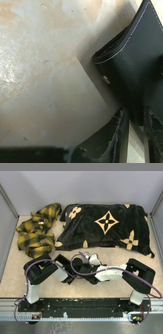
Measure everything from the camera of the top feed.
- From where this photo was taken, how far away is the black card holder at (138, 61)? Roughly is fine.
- I'd estimate 5 in.
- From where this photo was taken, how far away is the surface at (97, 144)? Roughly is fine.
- I'd estimate 3 in.
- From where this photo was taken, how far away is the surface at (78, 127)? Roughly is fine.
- I'd estimate 5 in.
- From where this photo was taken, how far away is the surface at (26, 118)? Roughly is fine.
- I'd estimate 4 in.
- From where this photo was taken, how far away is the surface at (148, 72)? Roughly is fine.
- I'd estimate 6 in.
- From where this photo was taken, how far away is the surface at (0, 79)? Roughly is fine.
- I'd estimate 4 in.
